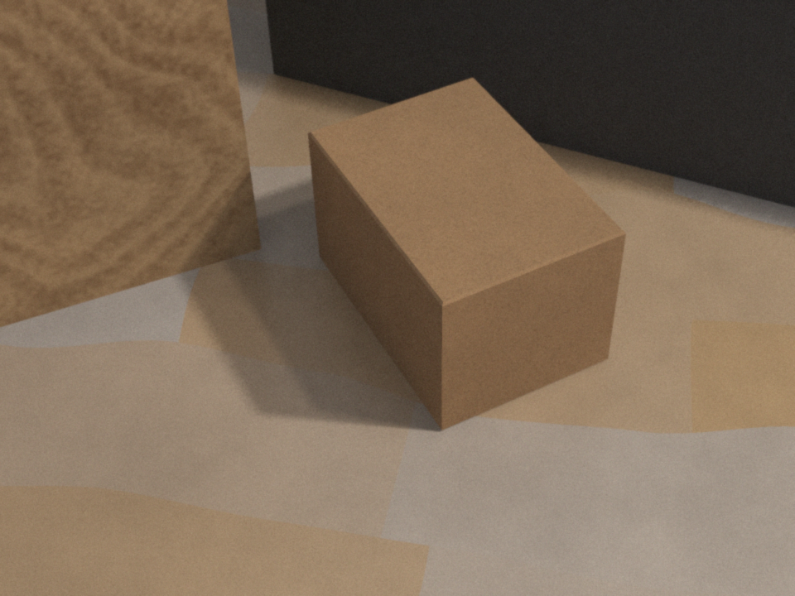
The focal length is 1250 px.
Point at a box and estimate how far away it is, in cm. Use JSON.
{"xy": [464, 248], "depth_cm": 37.3}
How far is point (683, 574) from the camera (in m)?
0.360
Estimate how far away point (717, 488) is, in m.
0.380
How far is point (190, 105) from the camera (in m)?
0.406
